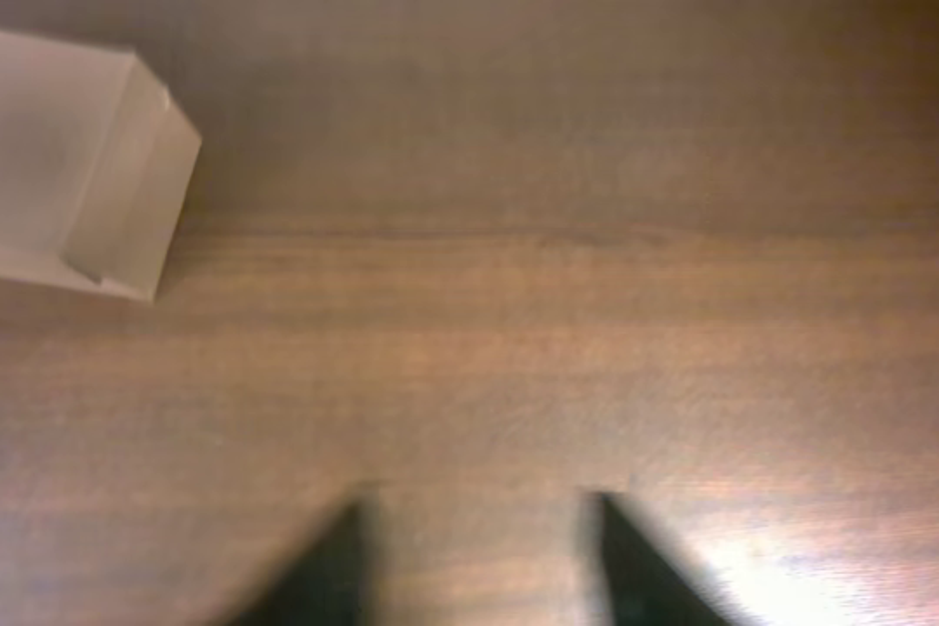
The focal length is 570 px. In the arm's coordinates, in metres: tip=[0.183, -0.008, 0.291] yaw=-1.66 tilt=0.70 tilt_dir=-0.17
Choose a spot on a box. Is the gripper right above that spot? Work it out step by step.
Box: at (66, 139)
Spot straight below the gripper: (455, 477)
Offset right in the image: about -0.227 m
Offset up in the image: about 0.184 m
Image right, in the arm's axes = (cos(yaw), sin(yaw)) = (cos(-1.66), sin(-1.66)) = (-0.089, -0.996)
Image up, in the arm's axes = (-sin(yaw), cos(yaw)) = (0.996, -0.089)
Move = offset right * image right + offset up * image up = -0.227 * (-0.089, -0.996) + 0.184 * (0.996, -0.089) = (0.203, 0.210) m
New position = tip + move = (0.183, -0.008) + (0.203, 0.210) = (0.386, 0.202) m
Distance to move = sqrt(0.203^2 + 0.210^2) = 0.292 m
Lined up (within 0.02 m)? 0.292 >= 0.02, so no
